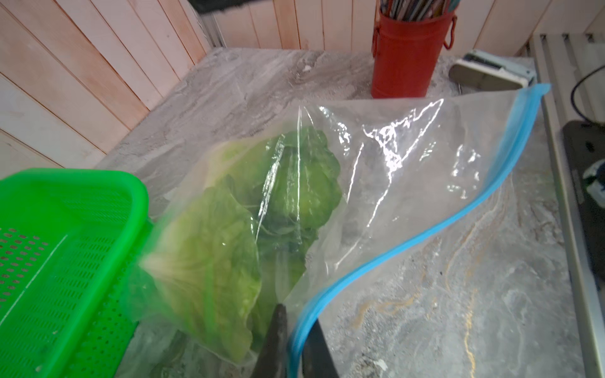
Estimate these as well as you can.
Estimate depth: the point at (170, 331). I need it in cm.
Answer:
23.7 centimetres
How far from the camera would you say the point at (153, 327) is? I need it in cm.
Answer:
24.2 centimetres
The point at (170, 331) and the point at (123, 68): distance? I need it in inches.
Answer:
19.6 inches
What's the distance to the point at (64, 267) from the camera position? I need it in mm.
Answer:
302 millimetres
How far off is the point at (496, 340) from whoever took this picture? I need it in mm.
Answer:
186 millimetres
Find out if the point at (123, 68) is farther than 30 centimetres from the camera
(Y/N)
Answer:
Y
